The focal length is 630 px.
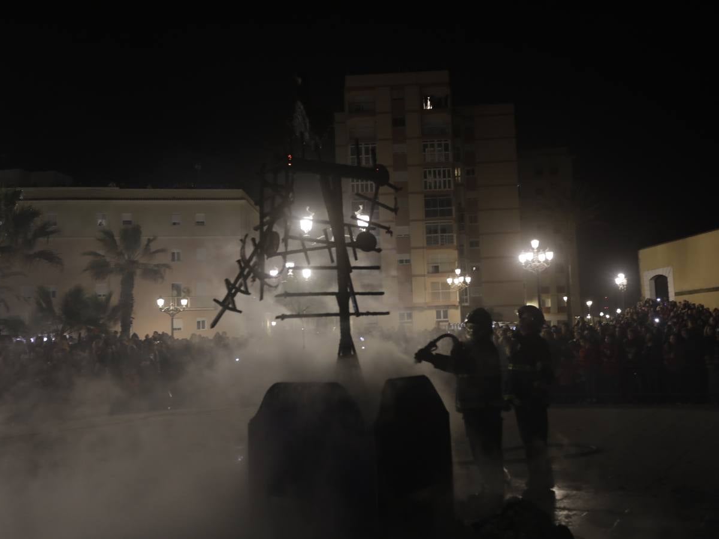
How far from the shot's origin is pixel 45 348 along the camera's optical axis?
15645 millimetres

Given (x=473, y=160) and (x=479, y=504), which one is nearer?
(x=479, y=504)

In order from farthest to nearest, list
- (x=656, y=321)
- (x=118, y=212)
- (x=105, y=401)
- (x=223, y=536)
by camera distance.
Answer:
(x=118, y=212) → (x=656, y=321) → (x=105, y=401) → (x=223, y=536)

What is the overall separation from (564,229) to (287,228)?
41.3 metres

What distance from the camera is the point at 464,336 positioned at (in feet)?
51.8

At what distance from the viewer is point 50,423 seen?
39.1 feet

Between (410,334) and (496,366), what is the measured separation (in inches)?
262

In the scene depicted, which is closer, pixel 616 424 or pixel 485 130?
pixel 616 424

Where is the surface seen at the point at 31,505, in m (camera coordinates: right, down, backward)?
(-3.32, 2.39, -6.28)

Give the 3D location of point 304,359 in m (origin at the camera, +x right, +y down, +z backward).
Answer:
(-0.54, 0.88, -6.15)

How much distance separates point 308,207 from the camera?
211 inches

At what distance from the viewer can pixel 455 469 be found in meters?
7.19

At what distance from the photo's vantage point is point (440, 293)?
45.0 meters

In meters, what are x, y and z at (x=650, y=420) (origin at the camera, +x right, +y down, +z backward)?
(4.62, 2.39, -10.00)

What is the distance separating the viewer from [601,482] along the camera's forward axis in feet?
21.1

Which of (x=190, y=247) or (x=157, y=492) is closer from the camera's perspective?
(x=157, y=492)

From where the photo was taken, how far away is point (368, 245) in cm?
494

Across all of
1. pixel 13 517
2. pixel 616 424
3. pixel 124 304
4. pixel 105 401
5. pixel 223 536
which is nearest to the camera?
pixel 223 536

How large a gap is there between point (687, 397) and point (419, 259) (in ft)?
112

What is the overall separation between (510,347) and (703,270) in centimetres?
2082

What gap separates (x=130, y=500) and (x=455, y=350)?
143 inches

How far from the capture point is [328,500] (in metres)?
4.13

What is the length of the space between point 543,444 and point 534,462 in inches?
11.2
